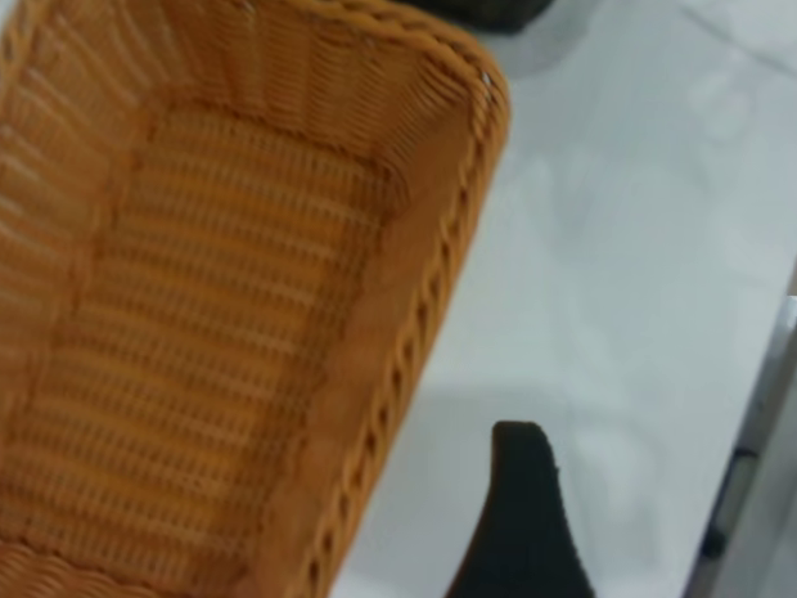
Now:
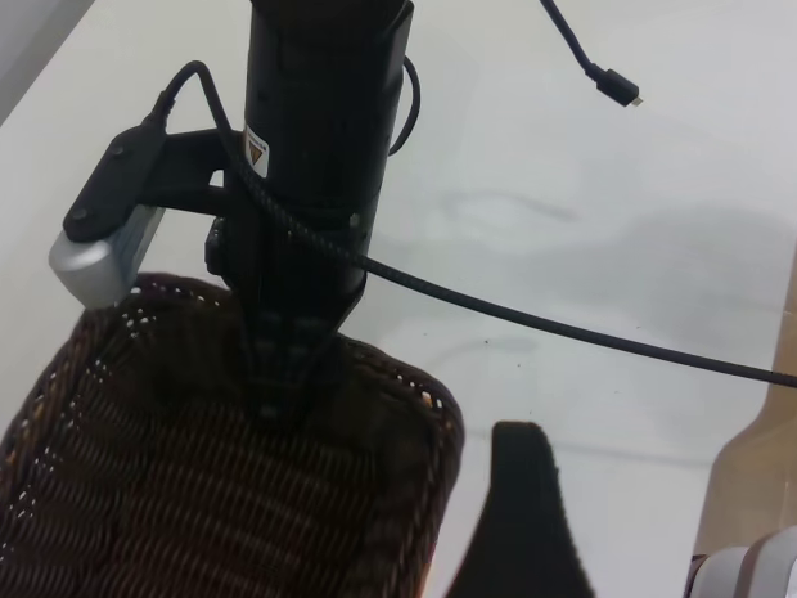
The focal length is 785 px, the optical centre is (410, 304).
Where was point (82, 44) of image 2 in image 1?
out of view
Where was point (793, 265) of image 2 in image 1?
out of view
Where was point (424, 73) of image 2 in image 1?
out of view
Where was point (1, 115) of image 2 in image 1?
out of view
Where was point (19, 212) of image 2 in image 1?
out of view
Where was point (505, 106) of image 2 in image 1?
out of view
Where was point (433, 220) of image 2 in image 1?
out of view
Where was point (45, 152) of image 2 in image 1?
out of view
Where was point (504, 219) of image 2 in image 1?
out of view
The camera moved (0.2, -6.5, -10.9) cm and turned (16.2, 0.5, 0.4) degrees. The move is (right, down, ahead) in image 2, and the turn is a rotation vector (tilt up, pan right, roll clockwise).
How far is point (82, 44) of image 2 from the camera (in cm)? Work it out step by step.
In image 1: out of view, so can't triangulate
Estimated depth ~ 63.0 cm
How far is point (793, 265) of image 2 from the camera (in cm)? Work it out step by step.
In image 1: out of view, so can't triangulate
Estimated depth ~ 59.0 cm
